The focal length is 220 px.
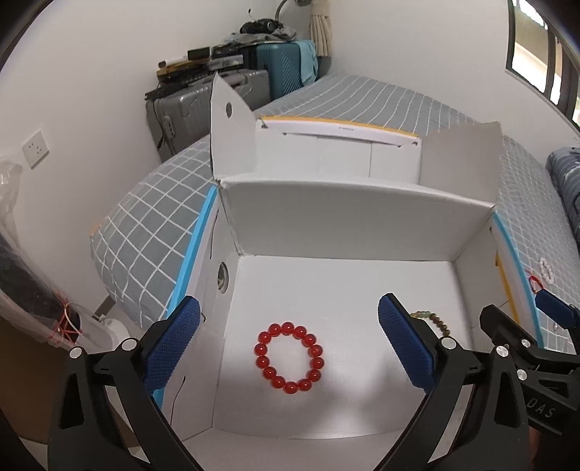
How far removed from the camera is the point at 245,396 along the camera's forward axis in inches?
7.25

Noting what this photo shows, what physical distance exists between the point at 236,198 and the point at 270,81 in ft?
2.760

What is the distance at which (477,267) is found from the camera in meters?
0.222

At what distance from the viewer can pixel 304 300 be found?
255 millimetres

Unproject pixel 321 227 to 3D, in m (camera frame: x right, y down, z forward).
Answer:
(0.036, -0.012, 0.244)

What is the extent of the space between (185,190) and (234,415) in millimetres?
362

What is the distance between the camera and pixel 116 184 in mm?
636

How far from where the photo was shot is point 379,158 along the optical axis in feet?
1.310

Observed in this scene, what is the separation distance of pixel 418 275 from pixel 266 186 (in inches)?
9.28

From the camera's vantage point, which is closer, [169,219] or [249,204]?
[249,204]

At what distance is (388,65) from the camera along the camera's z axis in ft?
2.696

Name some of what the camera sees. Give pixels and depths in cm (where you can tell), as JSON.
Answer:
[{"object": "open white box", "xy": [344, 203], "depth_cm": 21.6}, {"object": "red bead bracelet", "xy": [289, 358]}]

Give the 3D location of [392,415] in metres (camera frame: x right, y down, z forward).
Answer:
(0.110, 0.189, 0.163)

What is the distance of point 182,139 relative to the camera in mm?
598

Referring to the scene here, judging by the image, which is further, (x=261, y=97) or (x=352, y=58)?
(x=352, y=58)

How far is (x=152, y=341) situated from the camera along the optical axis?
0.067 meters

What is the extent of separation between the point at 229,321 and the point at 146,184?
0.342 m

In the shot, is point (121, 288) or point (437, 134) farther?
point (437, 134)
